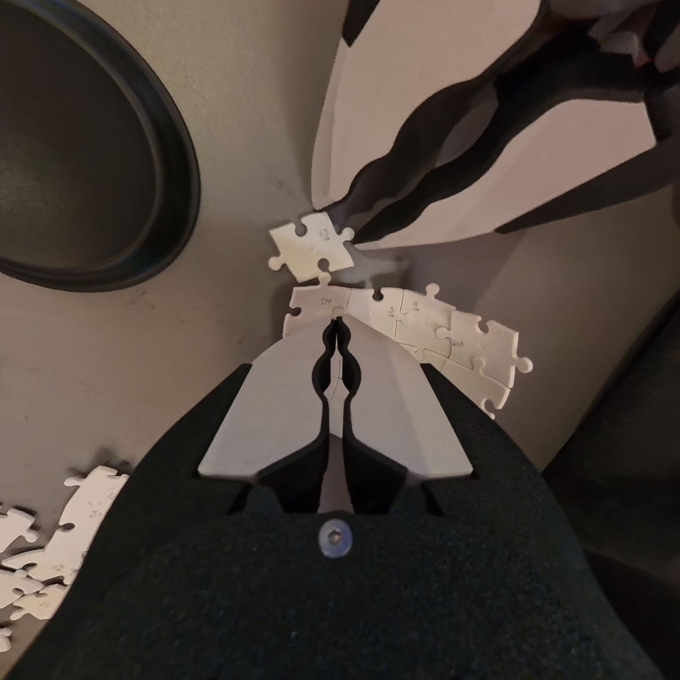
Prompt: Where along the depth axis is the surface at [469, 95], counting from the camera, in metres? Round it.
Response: The surface at [469, 95] sits about 0.12 metres away.

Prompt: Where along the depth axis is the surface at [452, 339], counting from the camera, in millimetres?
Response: Looks like 129 millimetres.

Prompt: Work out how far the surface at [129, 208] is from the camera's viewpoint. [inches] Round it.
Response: Looks like 4 inches.

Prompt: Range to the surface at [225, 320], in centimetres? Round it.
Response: Depth: 13 centimetres.

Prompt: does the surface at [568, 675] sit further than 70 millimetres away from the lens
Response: no

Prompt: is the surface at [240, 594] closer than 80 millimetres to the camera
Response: yes

